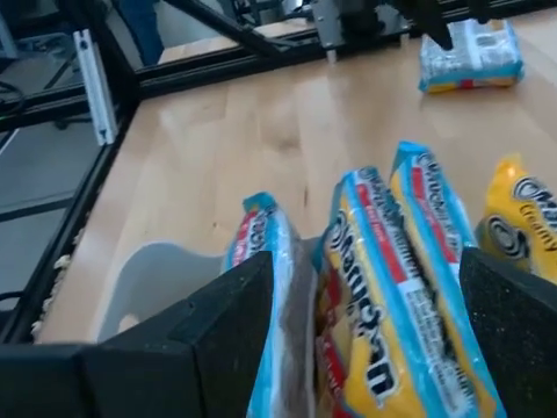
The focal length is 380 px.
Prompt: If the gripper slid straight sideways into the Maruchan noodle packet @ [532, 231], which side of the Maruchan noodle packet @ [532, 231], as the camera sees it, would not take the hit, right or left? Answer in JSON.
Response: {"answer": "right"}

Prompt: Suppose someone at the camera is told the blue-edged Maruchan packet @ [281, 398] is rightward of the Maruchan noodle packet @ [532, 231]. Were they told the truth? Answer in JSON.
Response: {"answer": "no"}

